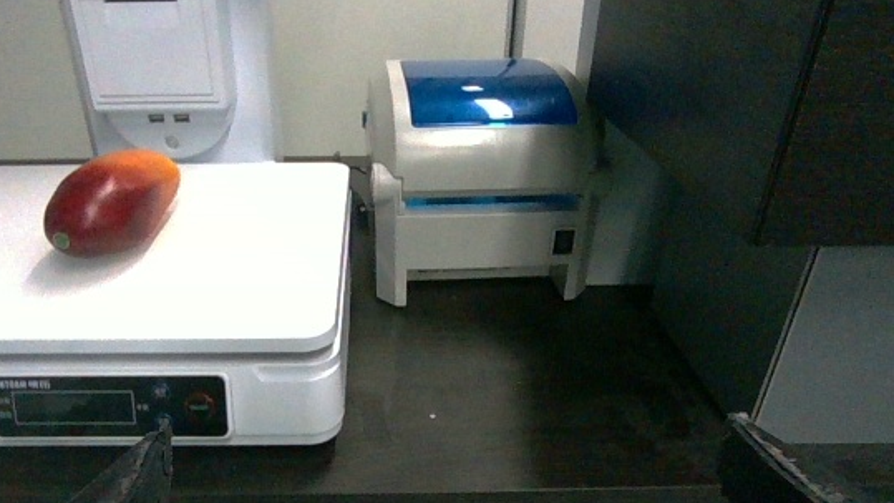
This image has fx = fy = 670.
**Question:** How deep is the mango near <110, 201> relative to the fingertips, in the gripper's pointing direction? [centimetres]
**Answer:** The mango near <110, 201>: 30.2 cm.

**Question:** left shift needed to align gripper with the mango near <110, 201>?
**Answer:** yes

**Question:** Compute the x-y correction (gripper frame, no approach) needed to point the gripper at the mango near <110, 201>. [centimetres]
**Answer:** It's 17.5 cm to the left and 8.4 cm down.

